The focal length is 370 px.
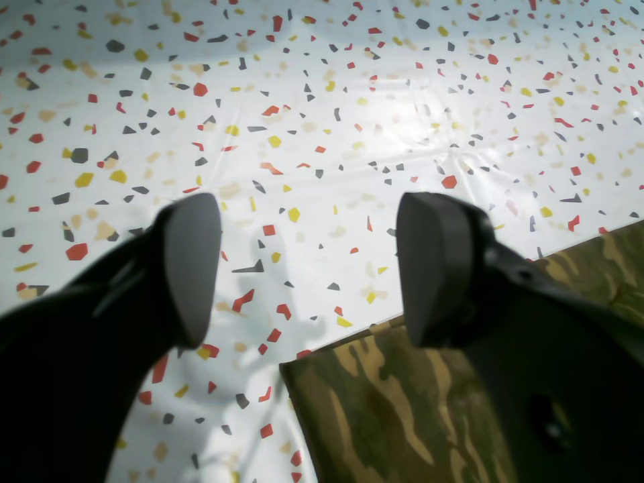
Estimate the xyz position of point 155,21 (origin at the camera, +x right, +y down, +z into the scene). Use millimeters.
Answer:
(-154, -203, 333)

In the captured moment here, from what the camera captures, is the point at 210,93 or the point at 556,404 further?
the point at 210,93

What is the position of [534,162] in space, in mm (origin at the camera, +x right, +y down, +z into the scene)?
(199, -74, 342)

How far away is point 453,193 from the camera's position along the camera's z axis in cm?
31.9

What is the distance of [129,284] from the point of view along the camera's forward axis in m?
0.07

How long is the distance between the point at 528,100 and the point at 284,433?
0.38 metres

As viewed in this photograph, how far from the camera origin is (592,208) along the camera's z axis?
33.5cm

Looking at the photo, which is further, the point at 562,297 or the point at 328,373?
the point at 328,373

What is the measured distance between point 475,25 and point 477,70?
0.06 m

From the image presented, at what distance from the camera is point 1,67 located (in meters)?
0.30

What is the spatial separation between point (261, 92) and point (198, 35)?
83mm

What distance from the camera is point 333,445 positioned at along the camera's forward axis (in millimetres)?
233

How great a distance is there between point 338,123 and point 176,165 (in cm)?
14.2

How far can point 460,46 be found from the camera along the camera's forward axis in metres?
0.38

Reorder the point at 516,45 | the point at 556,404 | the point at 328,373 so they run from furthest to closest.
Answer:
the point at 516,45 → the point at 328,373 → the point at 556,404

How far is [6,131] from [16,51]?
0.260 feet

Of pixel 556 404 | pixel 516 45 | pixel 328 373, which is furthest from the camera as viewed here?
pixel 516 45

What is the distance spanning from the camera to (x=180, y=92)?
313 mm

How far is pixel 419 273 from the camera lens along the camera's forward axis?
0.09 m

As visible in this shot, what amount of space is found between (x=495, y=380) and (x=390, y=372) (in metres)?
0.18

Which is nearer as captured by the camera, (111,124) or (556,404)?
(556,404)

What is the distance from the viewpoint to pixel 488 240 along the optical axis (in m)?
0.08

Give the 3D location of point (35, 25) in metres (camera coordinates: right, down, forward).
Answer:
(-0.251, -0.189, 0.313)
